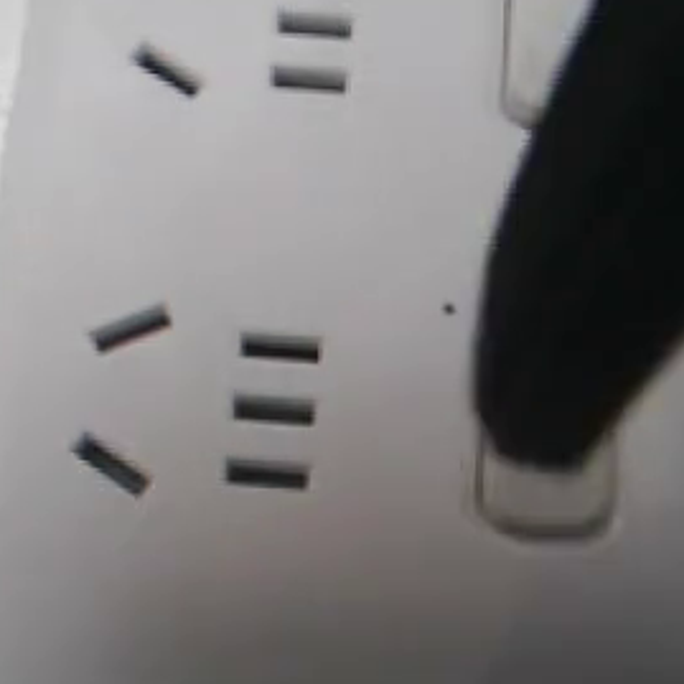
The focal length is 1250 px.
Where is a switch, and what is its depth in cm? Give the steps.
Pixel: (547, 492)
Opposite edges: (474, 488), (616, 488)
Span in pixels = 616 - 474 = 142 px
Actual span ≈ 1.3 cm
Depth = focal length × actual span / span in pixels = 1250 × 1.3 / 142 = 11.4 cm
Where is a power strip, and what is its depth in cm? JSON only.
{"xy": [298, 626], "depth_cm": 10.8}
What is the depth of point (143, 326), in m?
0.114
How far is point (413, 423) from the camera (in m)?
0.113
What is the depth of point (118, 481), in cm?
11.0
